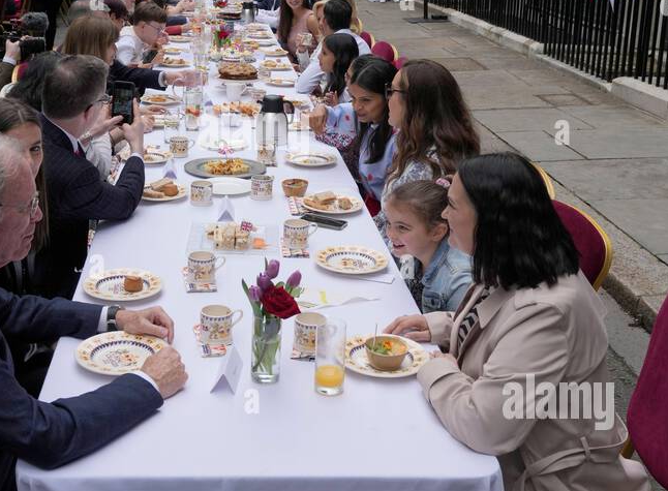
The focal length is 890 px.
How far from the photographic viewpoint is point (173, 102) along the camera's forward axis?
5617mm

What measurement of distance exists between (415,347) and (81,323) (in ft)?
3.17

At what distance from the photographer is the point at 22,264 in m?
3.31

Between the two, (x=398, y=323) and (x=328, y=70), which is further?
(x=328, y=70)

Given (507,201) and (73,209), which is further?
(73,209)

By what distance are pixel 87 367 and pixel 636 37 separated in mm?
9044

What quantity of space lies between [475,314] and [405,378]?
0.85ft

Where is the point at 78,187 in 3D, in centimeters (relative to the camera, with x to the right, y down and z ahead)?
(-97, -22, 331)

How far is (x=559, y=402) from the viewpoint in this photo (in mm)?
2133

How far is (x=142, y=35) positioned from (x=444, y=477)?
5.47m

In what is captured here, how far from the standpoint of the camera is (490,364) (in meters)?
2.13

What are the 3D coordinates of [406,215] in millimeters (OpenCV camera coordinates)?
(233, -100, 2936)

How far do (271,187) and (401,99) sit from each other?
0.66m

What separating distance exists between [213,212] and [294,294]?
1.21 m

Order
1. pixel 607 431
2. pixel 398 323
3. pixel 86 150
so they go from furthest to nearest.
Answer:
pixel 86 150, pixel 398 323, pixel 607 431

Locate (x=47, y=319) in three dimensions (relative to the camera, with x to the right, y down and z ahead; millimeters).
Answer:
(-855, 222, 2616)

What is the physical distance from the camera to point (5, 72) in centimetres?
525

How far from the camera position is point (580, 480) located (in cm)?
222

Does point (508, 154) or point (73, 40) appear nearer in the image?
point (508, 154)

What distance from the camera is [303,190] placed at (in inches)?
150

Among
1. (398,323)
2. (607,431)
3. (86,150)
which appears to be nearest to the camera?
(607,431)

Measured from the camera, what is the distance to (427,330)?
2.66m

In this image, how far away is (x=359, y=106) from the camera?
434cm
